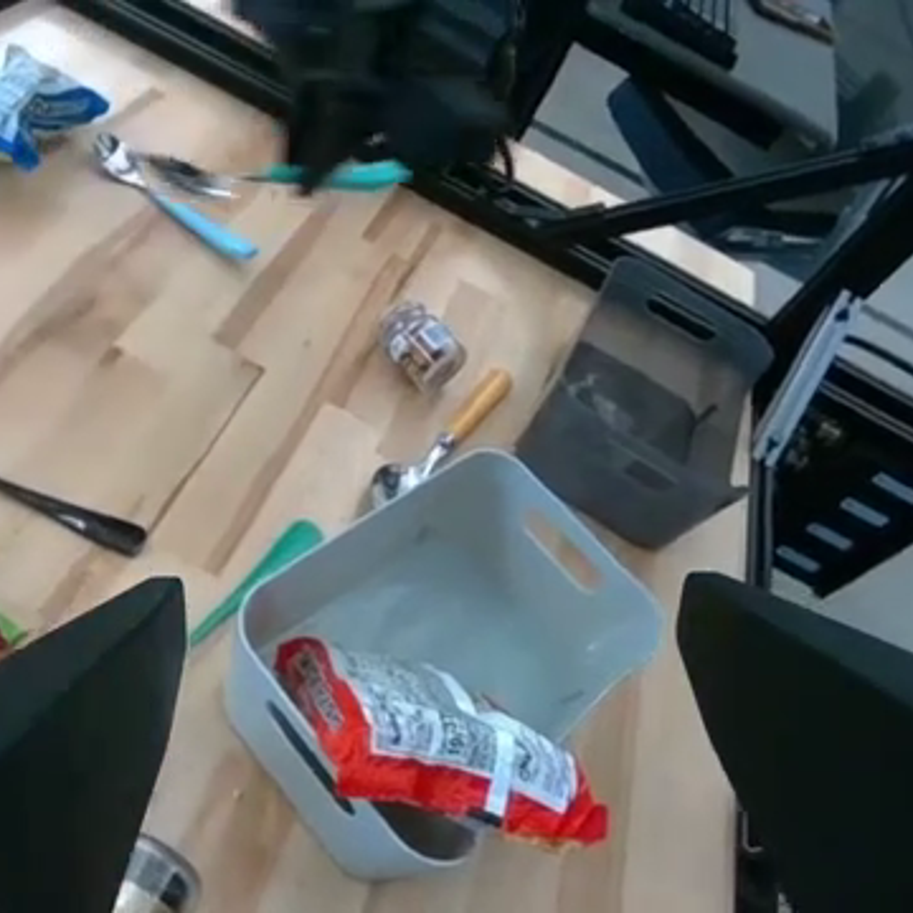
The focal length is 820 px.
> Planning a pinch grasp on the grey bin at (625,445): how wide is it? Round it. Tell me briefly.
Probably around 0.14 metres.
